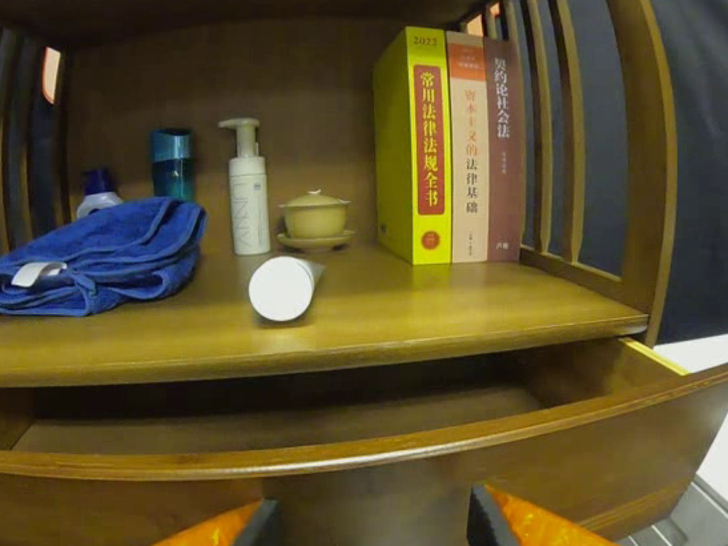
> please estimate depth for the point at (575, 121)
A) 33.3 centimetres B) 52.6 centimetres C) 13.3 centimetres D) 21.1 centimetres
A
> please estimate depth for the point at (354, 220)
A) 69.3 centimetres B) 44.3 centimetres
A
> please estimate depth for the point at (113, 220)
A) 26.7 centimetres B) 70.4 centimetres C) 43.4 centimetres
C
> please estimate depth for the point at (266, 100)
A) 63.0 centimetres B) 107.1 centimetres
A
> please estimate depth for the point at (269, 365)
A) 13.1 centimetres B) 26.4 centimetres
B
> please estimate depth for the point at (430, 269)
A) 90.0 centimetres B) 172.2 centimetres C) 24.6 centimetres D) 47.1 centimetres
D
